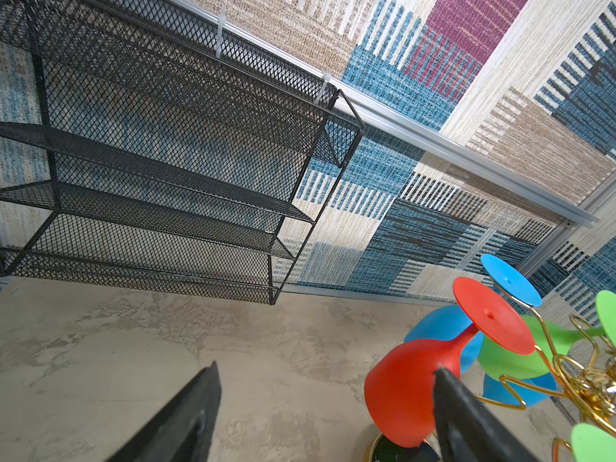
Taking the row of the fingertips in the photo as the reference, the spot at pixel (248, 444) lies below it.
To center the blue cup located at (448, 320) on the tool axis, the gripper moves 17 cm right and 17 cm down.
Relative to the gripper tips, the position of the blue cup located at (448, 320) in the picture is higher.
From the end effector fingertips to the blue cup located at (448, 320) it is 32 cm.
